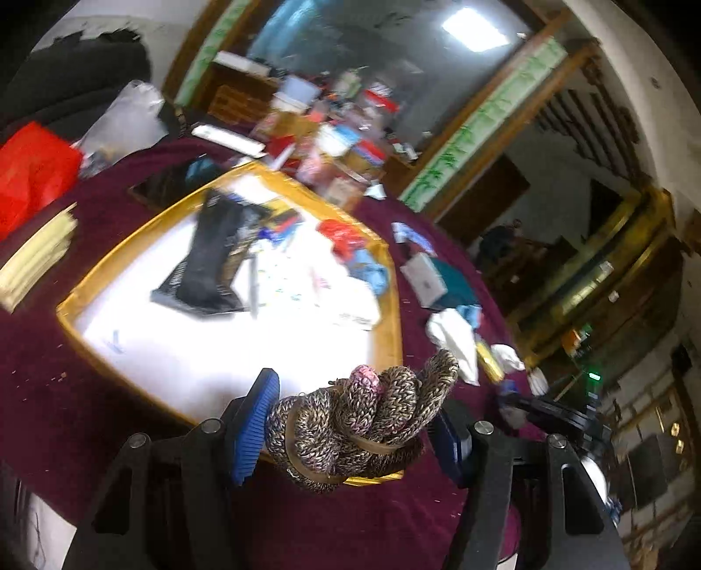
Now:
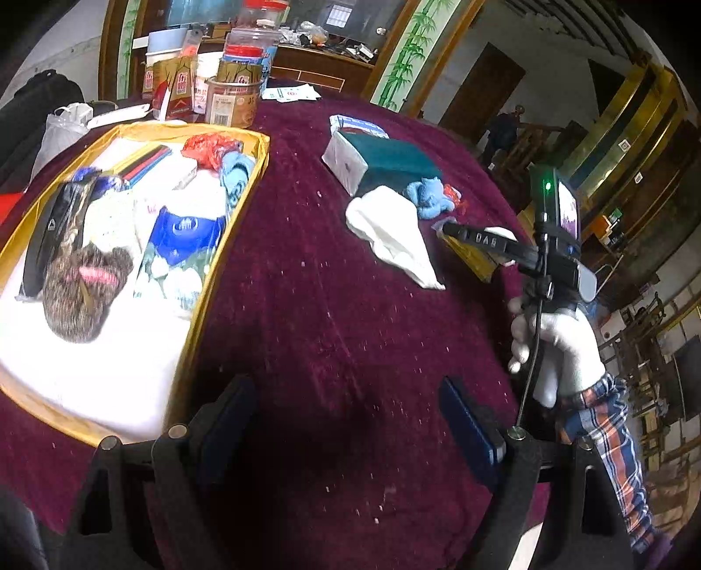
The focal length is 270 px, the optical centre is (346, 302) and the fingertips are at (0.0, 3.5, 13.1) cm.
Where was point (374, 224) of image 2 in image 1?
[448, 336]
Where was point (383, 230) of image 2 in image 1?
[453, 342]
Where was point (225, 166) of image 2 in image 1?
[361, 262]
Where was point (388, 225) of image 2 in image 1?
[457, 339]
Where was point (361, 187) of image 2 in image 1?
[436, 303]
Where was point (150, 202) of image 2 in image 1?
[319, 273]
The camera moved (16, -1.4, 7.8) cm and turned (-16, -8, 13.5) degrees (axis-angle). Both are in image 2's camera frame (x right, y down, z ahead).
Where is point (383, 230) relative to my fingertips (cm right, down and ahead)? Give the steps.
Same point in image 1: (453, 342)
Lens distortion: too large to triangulate
Depth by eye ≈ 24.9 cm
Right of the camera ≈ 3.5 cm
Down from the camera ≈ -6.8 cm
From the fingertips = (right, down, depth) − fingertips = (3.5, -6.8, 24.9) − (0.0, 3.5, 13.1) = (3.5, -10.3, 11.8) cm
Is that point where the fingertips would close? no
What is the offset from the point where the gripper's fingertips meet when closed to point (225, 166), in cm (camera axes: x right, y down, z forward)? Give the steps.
Same point in image 1: (361, 262)
Lens distortion: too large to triangulate
Depth by eye ≈ 21.9 cm
Right of the camera ≈ -11.7 cm
Down from the camera ≈ -13.2 cm
From the fingertips = (right, down, depth) − fingertips = (-11.7, -13.2, 21.9) − (0.0, 3.5, 13.1) = (-11.7, -16.7, 8.8) cm
Is that point where the fingertips would close? no
